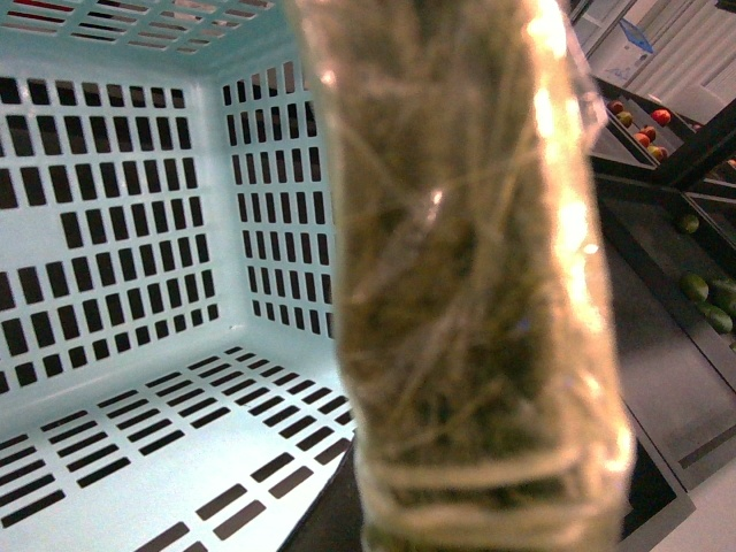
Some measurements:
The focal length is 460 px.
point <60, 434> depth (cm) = 26.7
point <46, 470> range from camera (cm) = 24.0
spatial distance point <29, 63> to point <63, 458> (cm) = 21.1
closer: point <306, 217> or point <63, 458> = point <63, 458>
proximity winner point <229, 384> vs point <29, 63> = point <29, 63>
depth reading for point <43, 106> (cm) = 25.4
